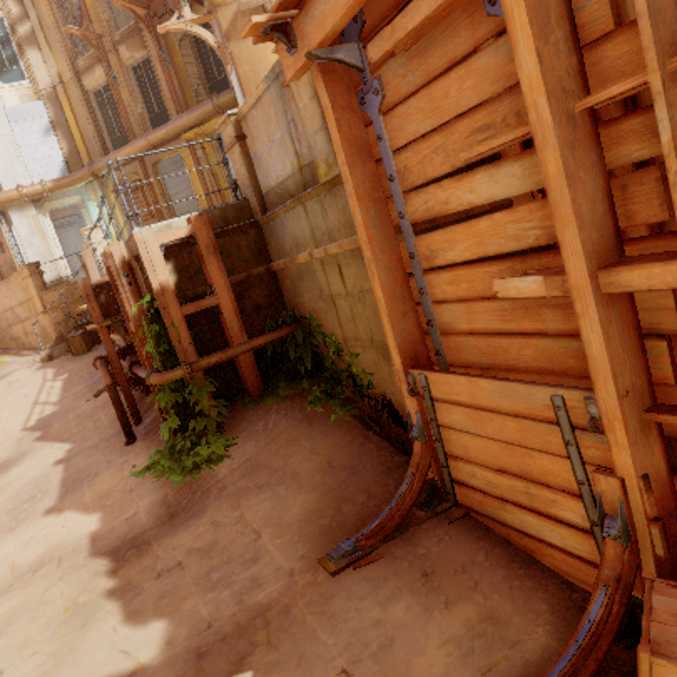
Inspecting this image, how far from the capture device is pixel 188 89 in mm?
19491

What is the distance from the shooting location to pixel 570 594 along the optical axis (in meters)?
4.01

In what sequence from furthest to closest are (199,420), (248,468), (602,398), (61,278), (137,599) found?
(61,278)
(199,420)
(248,468)
(137,599)
(602,398)

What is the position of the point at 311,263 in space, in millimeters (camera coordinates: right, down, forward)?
(-376, -954, 6871)

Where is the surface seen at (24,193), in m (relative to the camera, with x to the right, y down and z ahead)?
(-12.46, -5.75, 19.94)

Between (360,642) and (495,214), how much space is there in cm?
323

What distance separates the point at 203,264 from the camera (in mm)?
7257

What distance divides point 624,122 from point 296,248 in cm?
458

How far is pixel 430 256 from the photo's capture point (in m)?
4.62

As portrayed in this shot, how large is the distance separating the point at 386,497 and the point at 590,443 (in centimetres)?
239

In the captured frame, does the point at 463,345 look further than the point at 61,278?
No

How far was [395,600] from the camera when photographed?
4.21m

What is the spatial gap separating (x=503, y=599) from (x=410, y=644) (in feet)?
2.50

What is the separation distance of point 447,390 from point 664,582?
1934 mm

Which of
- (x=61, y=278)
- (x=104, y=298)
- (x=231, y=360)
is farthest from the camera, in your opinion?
(x=61, y=278)

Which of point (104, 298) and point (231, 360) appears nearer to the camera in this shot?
point (231, 360)

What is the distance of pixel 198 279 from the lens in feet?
24.3

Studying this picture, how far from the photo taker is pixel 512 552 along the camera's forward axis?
175 inches

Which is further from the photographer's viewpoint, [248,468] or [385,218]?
[248,468]

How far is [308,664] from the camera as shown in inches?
150

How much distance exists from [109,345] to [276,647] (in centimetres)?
593

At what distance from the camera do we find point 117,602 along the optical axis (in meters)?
5.00

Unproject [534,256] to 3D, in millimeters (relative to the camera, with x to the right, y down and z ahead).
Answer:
(1266, -536, 3744)
